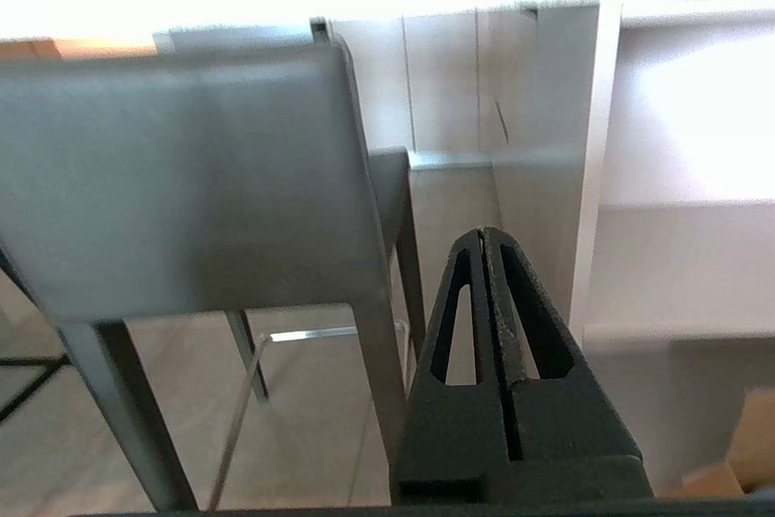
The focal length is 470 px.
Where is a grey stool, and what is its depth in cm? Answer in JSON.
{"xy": [186, 190], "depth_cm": 44.0}
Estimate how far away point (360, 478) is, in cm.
91.2
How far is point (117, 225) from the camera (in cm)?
45.5
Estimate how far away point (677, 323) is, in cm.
54.4
